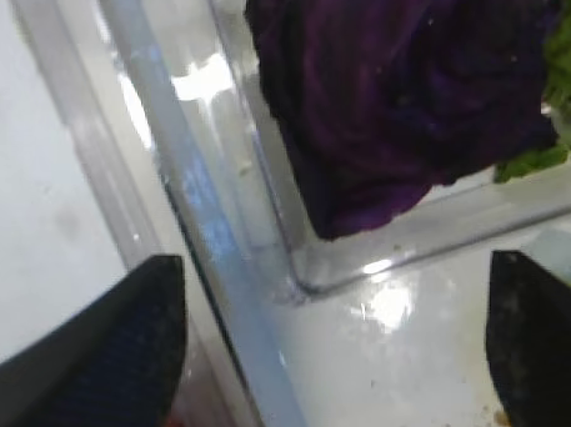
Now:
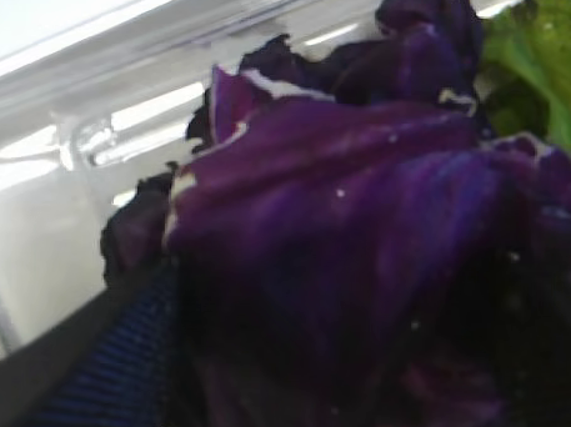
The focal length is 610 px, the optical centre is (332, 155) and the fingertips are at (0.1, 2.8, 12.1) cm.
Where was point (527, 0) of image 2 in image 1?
out of view
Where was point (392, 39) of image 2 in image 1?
out of view
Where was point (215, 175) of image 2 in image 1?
out of view
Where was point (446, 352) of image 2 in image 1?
[454, 57]
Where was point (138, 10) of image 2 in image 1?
out of view
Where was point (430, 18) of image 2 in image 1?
out of view
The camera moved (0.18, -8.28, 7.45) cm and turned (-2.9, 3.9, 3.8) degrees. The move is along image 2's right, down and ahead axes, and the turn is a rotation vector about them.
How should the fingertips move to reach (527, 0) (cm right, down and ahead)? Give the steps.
In image 1: out of view, so can't triangulate
Depth by eye ~ 14.5 cm
Right of the camera = (x - centre x) * depth / focal length = (527 - 332) * 14.5 / 610 = 4.6 cm
Down from the camera = (y - centre y) * depth / focal length = (0 - 155) * 14.5 / 610 = -3.7 cm
Offset = (right, down, depth) - fingertips = (4.6, -3.7, 14.5) - (0.1, 2.8, 12.1) = (4.5, -6.5, 2.4) cm
Is that point where the fingertips would close? no
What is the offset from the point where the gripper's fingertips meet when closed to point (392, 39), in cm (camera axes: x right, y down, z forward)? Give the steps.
In image 1: out of view, so can't triangulate
Depth by eye ~ 12.2 cm
Right of the camera = (x - centre x) * depth / focal length = (392 - 332) * 12.2 / 610 = 1.2 cm
Down from the camera = (y - centre y) * depth / focal length = (39 - 155) * 12.2 / 610 = -2.3 cm
Offset = (right, down, depth) - fingertips = (1.2, -2.3, 12.2) - (0.1, 2.8, 12.1) = (1.1, -5.1, 0.1) cm
Is that point where the fingertips would close? no
